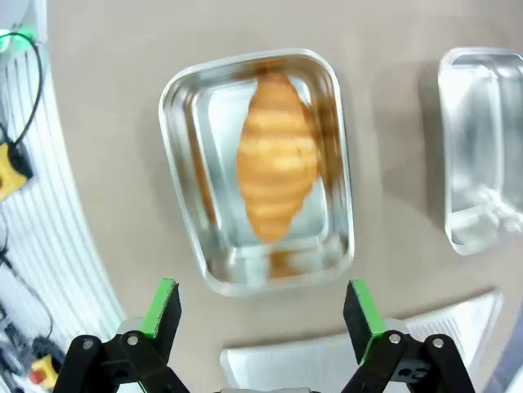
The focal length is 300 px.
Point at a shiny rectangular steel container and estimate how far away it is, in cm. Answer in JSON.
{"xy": [204, 101], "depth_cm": 24.2}
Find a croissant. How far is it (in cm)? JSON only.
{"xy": [276, 155], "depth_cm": 21.7}
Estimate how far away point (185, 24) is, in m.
0.224
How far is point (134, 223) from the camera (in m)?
0.288
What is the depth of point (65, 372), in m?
0.068
